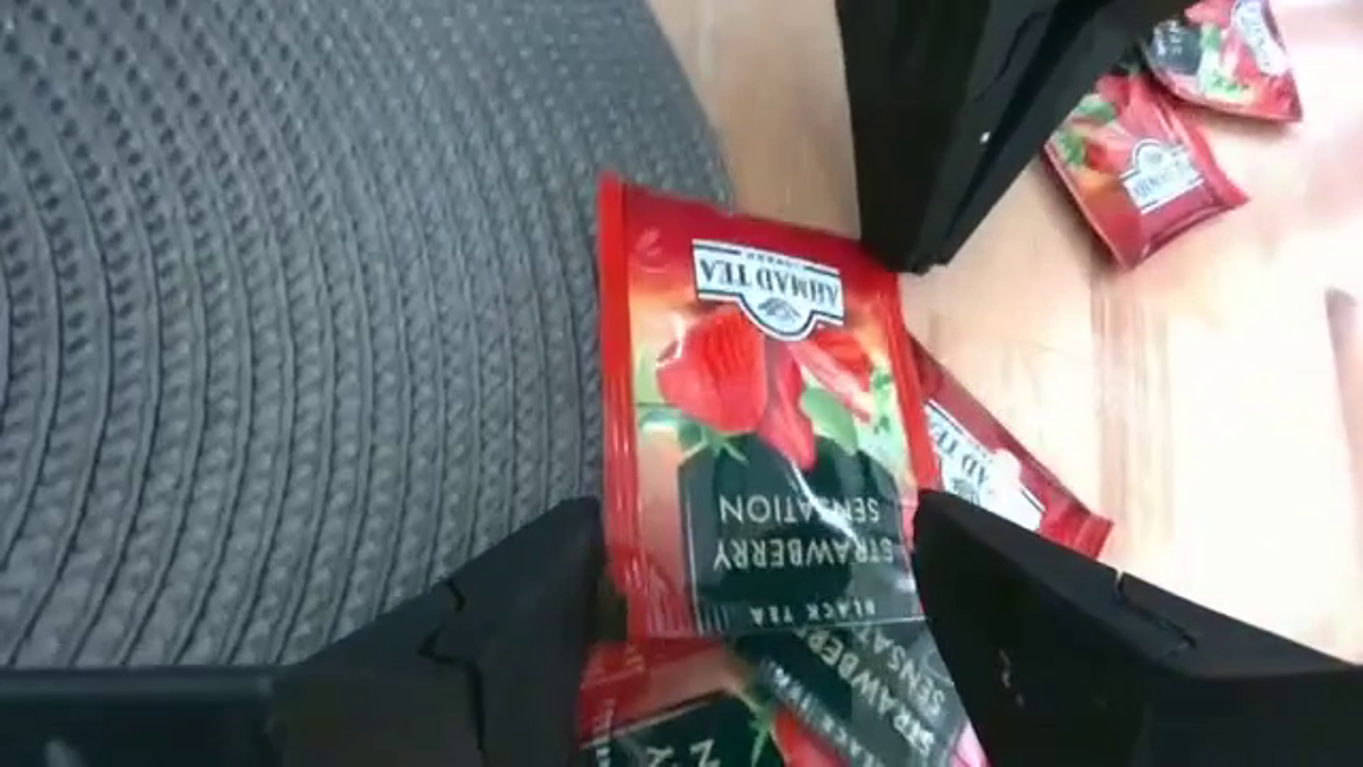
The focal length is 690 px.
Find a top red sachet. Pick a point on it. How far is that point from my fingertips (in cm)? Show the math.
Where the fingertips would meet: at (751, 511), depth: about 11.0 cm
Top red sachet: at (769, 448), depth: about 11.5 cm
Forward = object depth - fingertip depth = 11.5 - 11.0 = 0.5 cm
Right of the fingertips: about 0.4 cm
Down from the fingertips: about -0.9 cm
Total distance = sqrt(forward^2 + right^2 + down^2) = sqrt(0.5^2 + 0.4^2 + (-0.9)^2) = 1.1 cm
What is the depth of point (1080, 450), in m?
0.156
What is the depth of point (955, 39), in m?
0.111
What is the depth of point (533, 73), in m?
0.131
